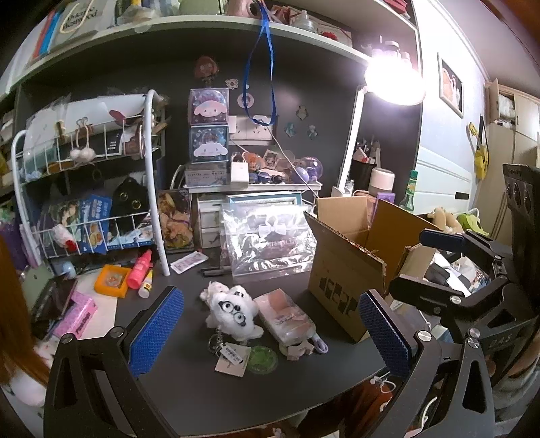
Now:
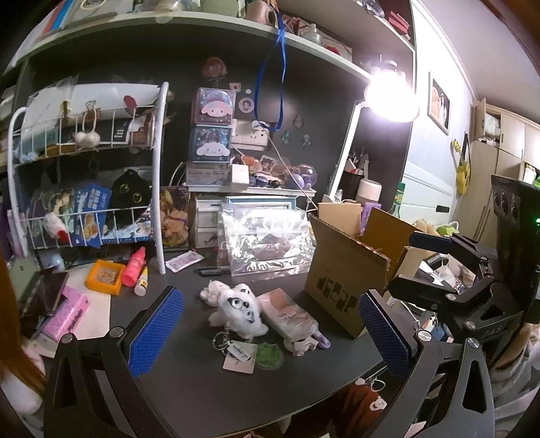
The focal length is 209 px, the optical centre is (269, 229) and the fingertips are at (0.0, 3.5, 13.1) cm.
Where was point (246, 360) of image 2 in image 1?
[238, 362]
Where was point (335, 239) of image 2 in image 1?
[333, 239]
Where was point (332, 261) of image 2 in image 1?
[332, 262]
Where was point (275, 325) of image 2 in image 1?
[270, 328]
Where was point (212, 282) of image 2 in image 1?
[212, 283]
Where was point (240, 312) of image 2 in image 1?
[231, 316]
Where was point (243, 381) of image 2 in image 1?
[236, 384]
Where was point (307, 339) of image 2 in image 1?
[302, 343]
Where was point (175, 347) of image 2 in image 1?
[175, 348]
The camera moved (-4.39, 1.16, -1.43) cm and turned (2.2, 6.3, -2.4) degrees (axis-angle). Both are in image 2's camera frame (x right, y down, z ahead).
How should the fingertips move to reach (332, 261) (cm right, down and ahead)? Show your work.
In image 1: (332, 262)
Lens distortion: small
Corrected for the turn = (332, 262) rotated by (-2.2, -6.3, 2.4) degrees = (306, 271)
Shift in x = 306 - 332 = -26 px
Pixels from centre = 306 - 269 = 37 px
Depth = (focal length * move right - pixels from centre * move ahead) / shift = (209 * (-4.39) - 37 * (-1.43)) / (-26) = (-917.51 - (-52.91)) / (-26) = -864.6 / (-26) = 33.3 cm
Right of the camera: about 10.6 cm
Down from the camera: about 5.4 cm
Offset = (right, down, depth) - fingertips = (10.6, 5.4, 33.3) - (0.0, 3.5, 13.1) = (10.6, 1.9, 20.2) cm
Is that point where the fingertips would close? no
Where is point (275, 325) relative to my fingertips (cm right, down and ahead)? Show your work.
In image 1: (270, 328)
Lens distortion: small
Corrected for the turn = (270, 328) rotated by (-2.2, -6.3, 2.4) degrees = (242, 338)
Shift in x = 242 - 275 = -33 px
Pixels from centre = 242 - 269 = -27 px
Depth = (focal length * move right - pixels from centre * move ahead) / shift = (209 * (-4.39) - (-27) * (-1.43)) / (-33) = (-917.51 - 38.61) / (-33) = -956.12 / (-33) = 29.0 cm
Right of the camera: about 0.9 cm
Down from the camera: about 14.4 cm
Offset = (right, down, depth) - fingertips = (0.9, 14.4, 29.0) - (0.0, 3.5, 13.1) = (0.9, 10.9, 15.9) cm
Is that point where the fingertips would close? no
